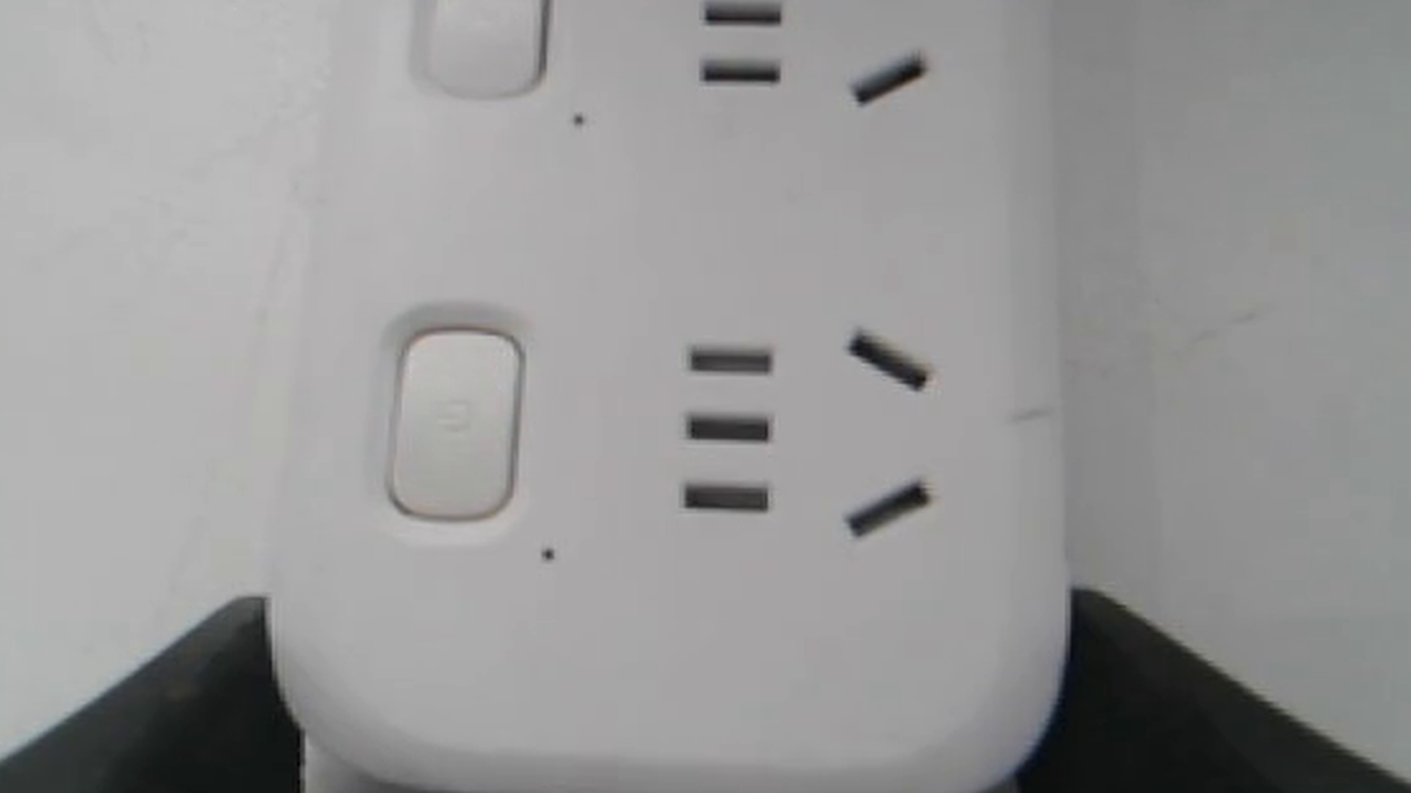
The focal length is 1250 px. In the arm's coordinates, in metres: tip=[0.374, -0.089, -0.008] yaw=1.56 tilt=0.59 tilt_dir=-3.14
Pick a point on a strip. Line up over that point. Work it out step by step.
Strip: pixel (659, 613)
Spot straight below the gripper: (671, 734)
Offset right in the picture ≈ -0.001 m
Offset up in the picture ≈ 0.009 m
Picture right, in the arm's axes = (cos(yaw), sin(yaw)) = (cos(1.56), sin(1.56)) = (0.011, 1.000)
Picture up, in the arm's axes = (-sin(yaw), cos(yaw)) = (-1.000, 0.011)
Move = offset right × picture right + offset up × picture up = -0.001 × (0.011, 1.000) + 0.009 × (-1.000, 0.011) = (-0.009, -0.001) m
New position = tip + move = (0.374, -0.089) + (-0.009, -0.001) = (0.365, -0.090) m
Length of the move = √((-0.009)² + (-0.001)²) = 0.009 m
Already lined up (within 0.02 m)? 0.009 < 0.02, so yes
